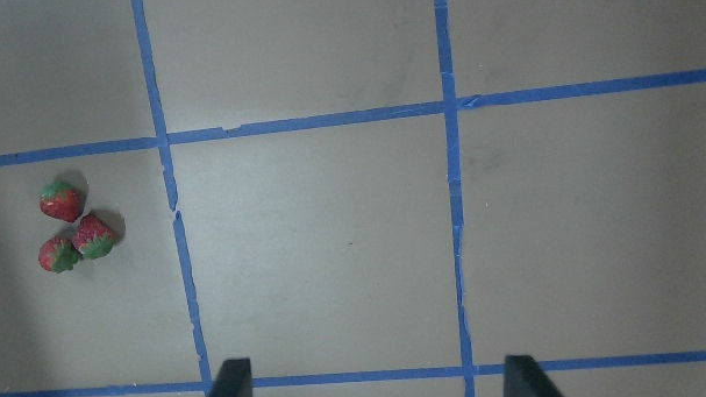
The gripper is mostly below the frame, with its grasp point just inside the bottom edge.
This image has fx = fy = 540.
Does the hand have to go higher or lower in its camera image to point at the strawberry at (61,201)?
up
Is the strawberry at (61,201) on the left or right of the gripper as seen in the photo?
left
Forward gap along the gripper's pointing direction between gripper tips and the strawberry at (61,201) in millimeters? Digits only.
298
